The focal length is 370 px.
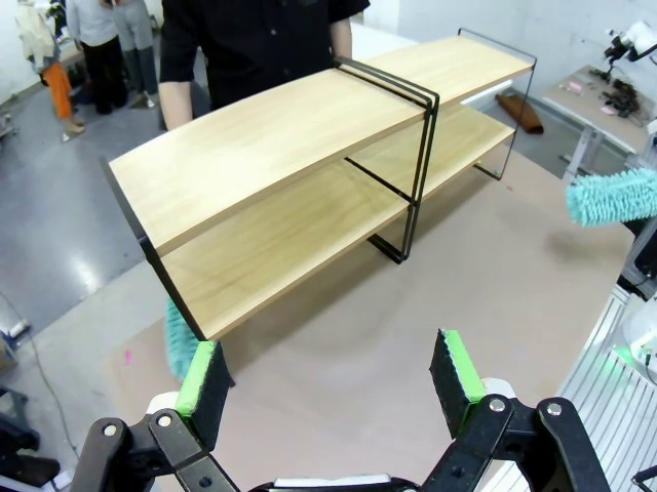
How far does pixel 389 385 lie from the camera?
1.896 feet

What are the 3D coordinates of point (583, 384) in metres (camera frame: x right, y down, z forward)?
(0.593, 0.310, 0.683)

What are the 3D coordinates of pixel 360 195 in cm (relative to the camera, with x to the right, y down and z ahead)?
(5.6, -9.7, 63.6)

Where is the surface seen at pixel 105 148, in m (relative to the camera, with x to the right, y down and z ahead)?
(-1.741, -0.808, 2.470)

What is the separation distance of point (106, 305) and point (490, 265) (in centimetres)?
166.0

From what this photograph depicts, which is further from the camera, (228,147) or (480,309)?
(480,309)

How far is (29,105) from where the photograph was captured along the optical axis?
11.135 ft

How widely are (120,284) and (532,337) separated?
1752mm

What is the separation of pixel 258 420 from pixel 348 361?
180mm

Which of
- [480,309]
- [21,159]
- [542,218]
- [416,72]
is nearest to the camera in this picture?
[416,72]

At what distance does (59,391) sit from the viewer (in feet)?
4.188

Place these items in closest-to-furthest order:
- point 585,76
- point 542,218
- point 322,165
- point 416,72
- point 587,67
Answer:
point 322,165
point 416,72
point 542,218
point 585,76
point 587,67

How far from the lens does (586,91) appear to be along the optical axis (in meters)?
1.628

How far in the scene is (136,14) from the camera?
248.8 cm

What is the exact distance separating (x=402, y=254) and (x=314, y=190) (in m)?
0.221

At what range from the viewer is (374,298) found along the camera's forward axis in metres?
0.688

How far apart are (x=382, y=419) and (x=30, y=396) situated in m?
1.690

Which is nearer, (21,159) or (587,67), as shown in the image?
(587,67)

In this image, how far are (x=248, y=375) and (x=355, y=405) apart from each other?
184 mm

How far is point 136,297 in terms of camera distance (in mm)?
1594

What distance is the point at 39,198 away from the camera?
2.137 meters

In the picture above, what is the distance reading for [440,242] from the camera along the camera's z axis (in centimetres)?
77.5
